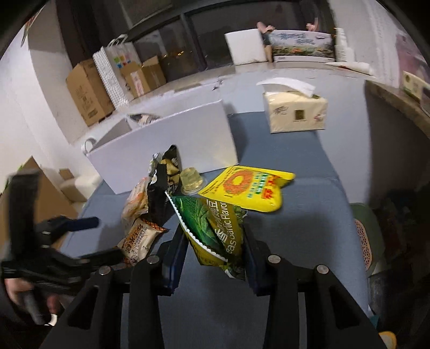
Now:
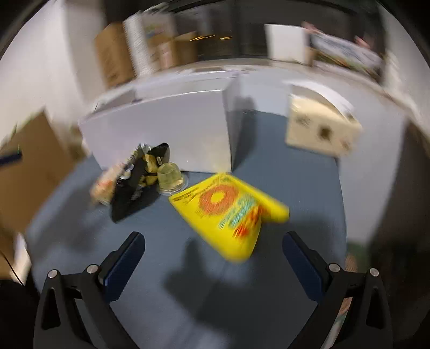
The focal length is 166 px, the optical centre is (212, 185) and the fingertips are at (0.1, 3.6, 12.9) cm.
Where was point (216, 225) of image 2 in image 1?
[246, 197]
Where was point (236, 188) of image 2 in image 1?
[249, 170]
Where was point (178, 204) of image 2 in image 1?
[207, 195]
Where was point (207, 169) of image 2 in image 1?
[219, 166]
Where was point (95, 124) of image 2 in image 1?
[103, 153]
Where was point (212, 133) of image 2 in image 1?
[215, 137]
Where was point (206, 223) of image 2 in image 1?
[237, 199]
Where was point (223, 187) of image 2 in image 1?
[238, 172]
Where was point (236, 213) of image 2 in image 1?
[258, 184]
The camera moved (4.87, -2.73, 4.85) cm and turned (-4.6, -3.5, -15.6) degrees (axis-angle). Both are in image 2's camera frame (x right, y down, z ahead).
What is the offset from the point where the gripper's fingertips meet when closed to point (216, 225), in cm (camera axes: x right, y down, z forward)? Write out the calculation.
Match in image 1: (246, 197)
Lens distortion: small
With the camera's turn undone = (246, 197) rotated by (4.6, 3.5, 15.6) degrees = (254, 194)
Parallax in x = 254 − 216 = 38 px
Pixels from centre = 254 − 212 = 42 px
Depth = (focal length × move right − pixels from centre × move ahead) ÷ parallax = (166 × 4.87 − 42 × 4.85) ÷ 38 = (808.42 − 203.7) ÷ 38 = 604.72 ÷ 38 = 15.9 cm
Right of the camera = (x − centre x) × depth ÷ focal length = (216 − 212) × 15.9 ÷ 166 = 0.4 cm
Down from the camera = (y − centre y) × depth ÷ focal length = (225 − 185) × 15.9 ÷ 166 = 3.8 cm
Offset = (right, down, depth) − fingertips = (0.4, 3.8, 15.9) − (0.1, 3.6, 12.9) = (0.3, 0.2, 3.0) cm
Between the fingers? no
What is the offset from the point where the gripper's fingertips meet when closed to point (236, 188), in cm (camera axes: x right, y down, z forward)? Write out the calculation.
Match in image 1: (249, 170)
Lens distortion: small
With the camera's turn undone = (249, 170) rotated by (4.6, 3.5, 15.6) degrees = (265, 168)
Parallax in x = 265 − 236 = 29 px
Pixels from centre = 265 − 212 = 53 px
Depth = (focal length × move right − pixels from centre × move ahead) ÷ parallax = (166 × 4.87 − 53 × 4.85) ÷ 29 = (808.42 − 257.05) ÷ 29 = 551.37 ÷ 29 = 19.0 cm
Right of the camera = (x − centre x) × depth ÷ focal length = (236 − 212) × 19.0 ÷ 166 = 2.7 cm
Down from the camera = (y − centre y) × depth ÷ focal length = (188 − 185) × 19.0 ÷ 166 = 0.3 cm
Offset = (right, down, depth) − fingertips = (2.7, 0.3, 19.0) − (0.1, 3.6, 12.9) = (2.6, -3.3, 6.1) cm
Between the fingers? no
